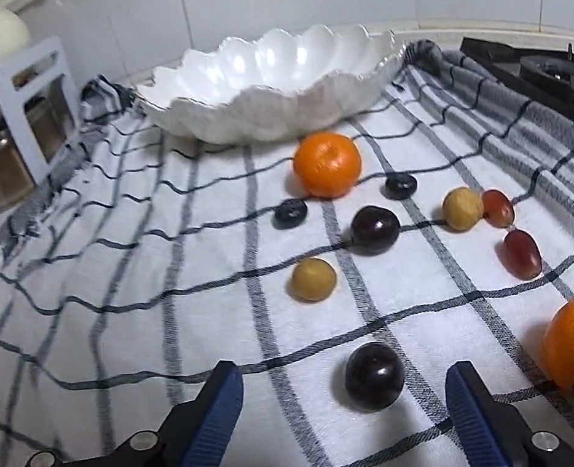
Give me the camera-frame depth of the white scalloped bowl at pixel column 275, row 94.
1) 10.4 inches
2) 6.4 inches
1
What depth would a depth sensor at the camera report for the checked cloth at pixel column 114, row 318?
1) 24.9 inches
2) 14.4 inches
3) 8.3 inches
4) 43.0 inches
3
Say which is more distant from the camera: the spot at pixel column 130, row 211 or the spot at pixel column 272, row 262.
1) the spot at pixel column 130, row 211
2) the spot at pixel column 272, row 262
1
